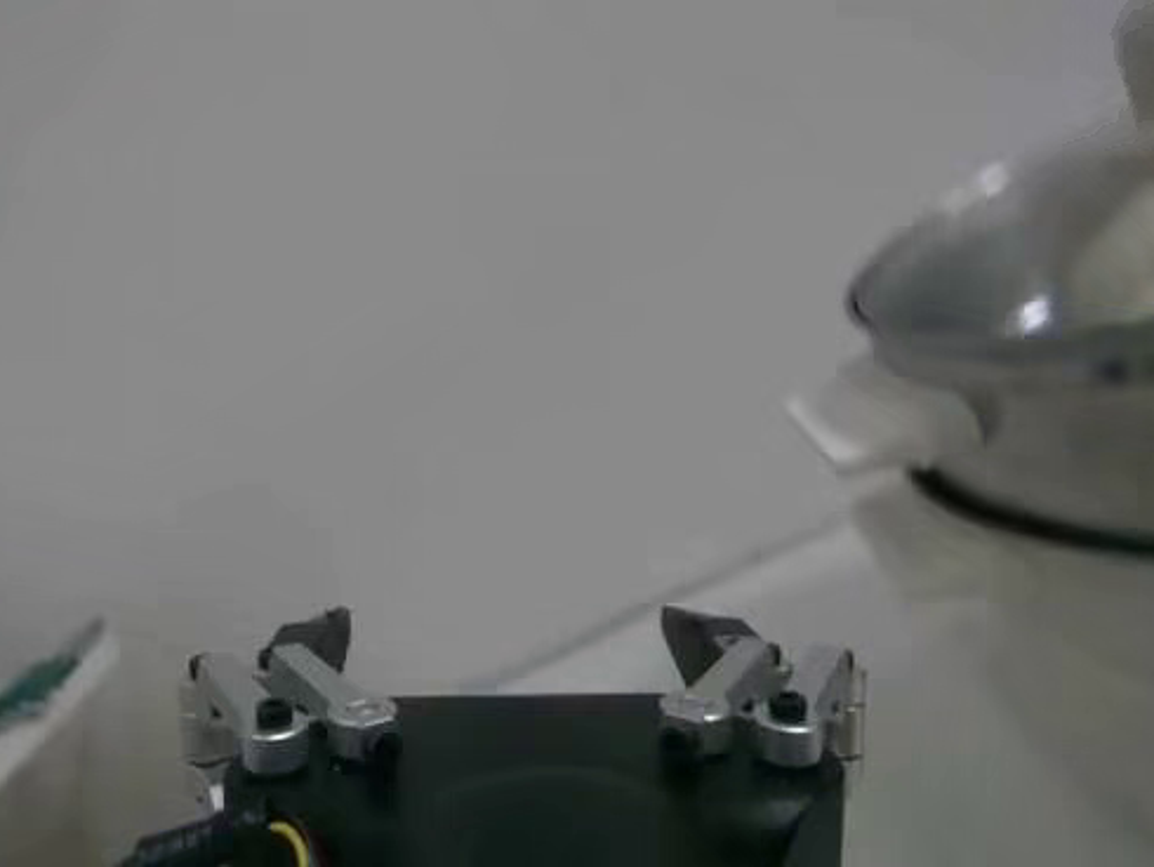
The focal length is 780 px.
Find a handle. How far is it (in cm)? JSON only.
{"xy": [886, 422], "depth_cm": 27.1}
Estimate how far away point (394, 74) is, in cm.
54.7
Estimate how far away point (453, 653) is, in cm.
64.8
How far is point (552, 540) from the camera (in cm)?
62.1
